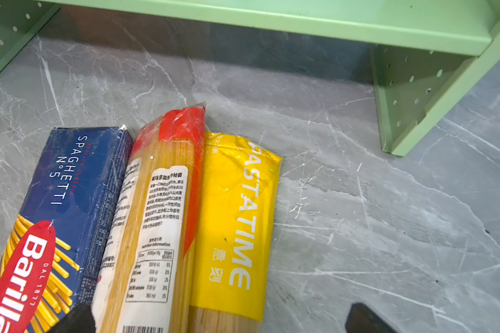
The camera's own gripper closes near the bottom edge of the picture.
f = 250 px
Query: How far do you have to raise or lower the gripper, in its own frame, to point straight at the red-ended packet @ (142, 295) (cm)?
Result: 4.5 centimetres down
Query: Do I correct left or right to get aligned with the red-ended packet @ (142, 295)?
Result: Left
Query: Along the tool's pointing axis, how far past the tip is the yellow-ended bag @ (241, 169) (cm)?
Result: 13.9 centimetres
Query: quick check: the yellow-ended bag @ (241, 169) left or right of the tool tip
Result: Right
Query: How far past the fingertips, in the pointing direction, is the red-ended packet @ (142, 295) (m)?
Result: 0.044 metres
